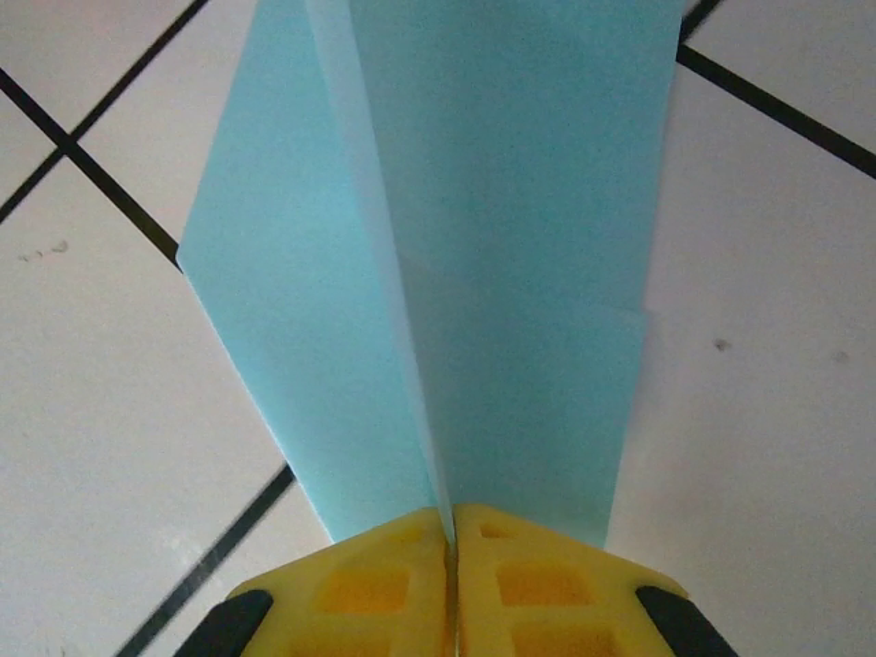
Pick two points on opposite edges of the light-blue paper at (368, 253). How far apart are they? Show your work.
Real size ≈ 9.7 cm
Endpoints: (186, 232), (643, 285)
Size in pixels = √((643 − 186)² + (285 − 232)²) = 460 px
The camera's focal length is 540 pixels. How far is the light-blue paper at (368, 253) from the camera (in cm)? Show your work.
Depth = focal length × real size / size in pixels = 540 × 9.7 / 460 = 11.4 cm
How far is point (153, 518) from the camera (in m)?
0.11
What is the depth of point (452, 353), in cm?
10.2
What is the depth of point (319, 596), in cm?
6.5
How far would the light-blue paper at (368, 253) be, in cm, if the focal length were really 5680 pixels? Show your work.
Depth = focal length × real size / size in pixels = 5680 × 9.7 / 460 = 119.8 cm
